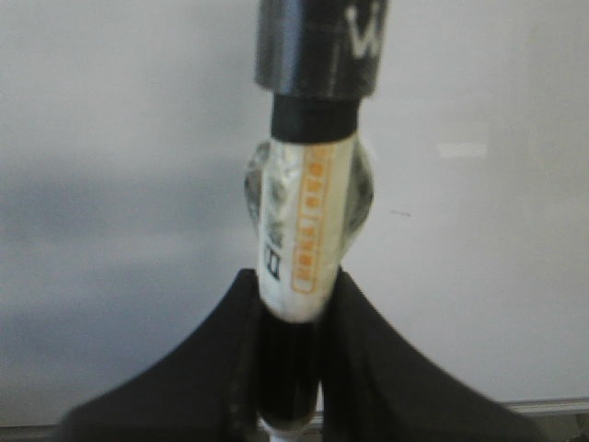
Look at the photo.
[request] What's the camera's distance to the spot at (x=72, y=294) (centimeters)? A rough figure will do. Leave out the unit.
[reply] 21
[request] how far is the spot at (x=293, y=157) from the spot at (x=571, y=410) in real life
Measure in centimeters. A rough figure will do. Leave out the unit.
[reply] 27
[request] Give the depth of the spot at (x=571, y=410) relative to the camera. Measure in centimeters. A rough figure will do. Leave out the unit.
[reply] 26
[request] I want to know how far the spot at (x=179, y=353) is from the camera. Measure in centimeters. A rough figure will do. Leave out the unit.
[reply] 8
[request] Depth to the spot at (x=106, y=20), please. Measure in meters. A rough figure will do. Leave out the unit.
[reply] 0.14
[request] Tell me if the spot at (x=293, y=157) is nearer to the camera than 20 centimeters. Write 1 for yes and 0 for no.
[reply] 1
